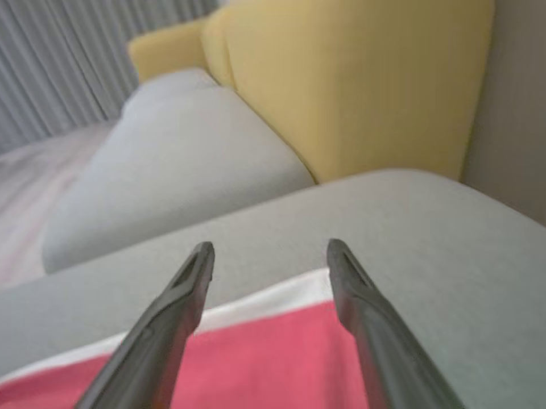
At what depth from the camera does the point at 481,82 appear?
0.513 m

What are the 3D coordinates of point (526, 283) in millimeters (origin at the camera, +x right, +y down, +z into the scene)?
(207, 64, 222)

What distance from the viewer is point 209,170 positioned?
575 mm

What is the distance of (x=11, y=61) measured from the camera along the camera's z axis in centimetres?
268.8

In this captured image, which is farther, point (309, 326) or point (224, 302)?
point (224, 302)

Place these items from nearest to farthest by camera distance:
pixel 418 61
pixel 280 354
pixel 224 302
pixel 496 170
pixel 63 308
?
pixel 280 354 → pixel 224 302 → pixel 63 308 → pixel 418 61 → pixel 496 170

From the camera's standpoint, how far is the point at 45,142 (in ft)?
9.510

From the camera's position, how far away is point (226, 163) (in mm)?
590

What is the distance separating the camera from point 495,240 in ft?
0.885

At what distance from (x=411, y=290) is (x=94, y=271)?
352mm

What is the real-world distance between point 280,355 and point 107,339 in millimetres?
152

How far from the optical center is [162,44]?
233.6cm

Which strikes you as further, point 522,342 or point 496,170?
point 496,170

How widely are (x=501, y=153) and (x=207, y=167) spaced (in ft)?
1.856

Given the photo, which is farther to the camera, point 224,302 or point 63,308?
point 63,308

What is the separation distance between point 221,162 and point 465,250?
461 mm

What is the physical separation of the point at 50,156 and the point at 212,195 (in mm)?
2626

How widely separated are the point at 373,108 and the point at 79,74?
11.406 feet

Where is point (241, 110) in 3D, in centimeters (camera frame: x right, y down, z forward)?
(-10.3, -30.3, 93.1)

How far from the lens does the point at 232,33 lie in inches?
46.20

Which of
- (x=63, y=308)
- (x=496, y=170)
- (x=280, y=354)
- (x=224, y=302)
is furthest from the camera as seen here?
(x=496, y=170)

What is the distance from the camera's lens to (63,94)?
2.945 meters

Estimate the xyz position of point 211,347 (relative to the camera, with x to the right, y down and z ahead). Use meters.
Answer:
(-0.044, 0.103, 0.192)
